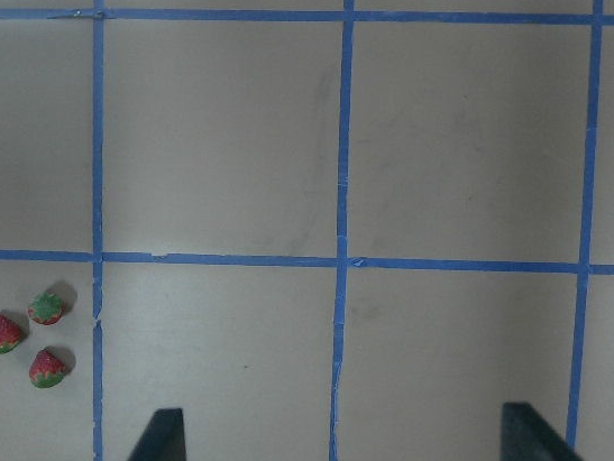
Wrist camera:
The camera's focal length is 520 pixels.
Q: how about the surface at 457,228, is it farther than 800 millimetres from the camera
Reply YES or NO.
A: NO.
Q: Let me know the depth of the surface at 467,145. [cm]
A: 50.8 centimetres.
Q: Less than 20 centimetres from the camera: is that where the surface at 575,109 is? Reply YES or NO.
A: NO.
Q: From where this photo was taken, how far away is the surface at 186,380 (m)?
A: 0.530 metres.
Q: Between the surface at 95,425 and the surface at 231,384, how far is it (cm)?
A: 14.8 centimetres.
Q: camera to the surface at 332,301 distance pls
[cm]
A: 52.2 centimetres.
